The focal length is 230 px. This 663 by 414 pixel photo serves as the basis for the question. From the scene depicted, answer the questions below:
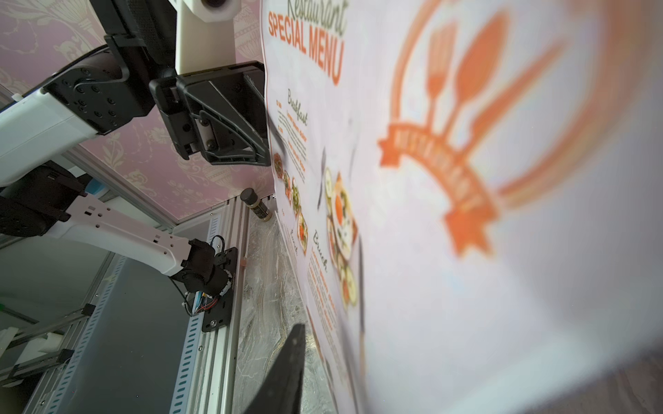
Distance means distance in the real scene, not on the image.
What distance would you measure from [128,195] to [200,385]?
58.2cm

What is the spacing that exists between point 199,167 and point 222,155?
2.031 feet

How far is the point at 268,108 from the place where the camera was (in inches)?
6.60

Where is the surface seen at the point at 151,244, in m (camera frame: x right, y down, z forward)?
(-0.347, 0.074, 0.445)

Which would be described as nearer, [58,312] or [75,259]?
[58,312]

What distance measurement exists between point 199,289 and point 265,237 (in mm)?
198

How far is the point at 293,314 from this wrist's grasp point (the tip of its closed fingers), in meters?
0.451

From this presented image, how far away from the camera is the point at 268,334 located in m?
0.496

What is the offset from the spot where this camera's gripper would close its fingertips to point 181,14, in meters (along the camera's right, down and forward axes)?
(-0.108, -0.176, 0.070)

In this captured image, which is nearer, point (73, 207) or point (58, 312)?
point (73, 207)

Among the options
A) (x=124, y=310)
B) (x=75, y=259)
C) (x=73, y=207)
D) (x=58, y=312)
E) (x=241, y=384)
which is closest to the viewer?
(x=73, y=207)

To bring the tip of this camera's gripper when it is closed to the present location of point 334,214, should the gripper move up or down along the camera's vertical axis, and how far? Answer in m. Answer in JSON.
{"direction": "up", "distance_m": 0.047}

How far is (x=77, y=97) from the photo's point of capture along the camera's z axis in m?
0.229

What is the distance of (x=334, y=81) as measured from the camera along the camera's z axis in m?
0.074

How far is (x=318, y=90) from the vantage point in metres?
0.088

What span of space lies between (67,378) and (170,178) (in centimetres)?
54.1

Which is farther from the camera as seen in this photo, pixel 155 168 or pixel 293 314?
pixel 155 168

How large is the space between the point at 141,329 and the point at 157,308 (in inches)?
2.10

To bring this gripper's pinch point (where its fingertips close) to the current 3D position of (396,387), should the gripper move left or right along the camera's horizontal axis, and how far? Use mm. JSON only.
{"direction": "right", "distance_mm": 17}

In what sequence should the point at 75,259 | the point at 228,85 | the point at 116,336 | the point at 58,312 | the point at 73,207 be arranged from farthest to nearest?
the point at 75,259 → the point at 58,312 → the point at 116,336 → the point at 73,207 → the point at 228,85

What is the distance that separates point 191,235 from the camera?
2.569 ft

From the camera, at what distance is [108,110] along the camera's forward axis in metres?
0.240

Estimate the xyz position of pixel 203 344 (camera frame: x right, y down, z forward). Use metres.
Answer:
(-0.294, 0.301, 0.530)

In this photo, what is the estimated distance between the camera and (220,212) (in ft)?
2.633

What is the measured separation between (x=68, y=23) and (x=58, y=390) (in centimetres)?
80.0

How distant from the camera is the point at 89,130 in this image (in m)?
0.255

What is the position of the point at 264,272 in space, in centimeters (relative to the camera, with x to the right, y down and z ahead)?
(-17.3, 16.6, 59.4)
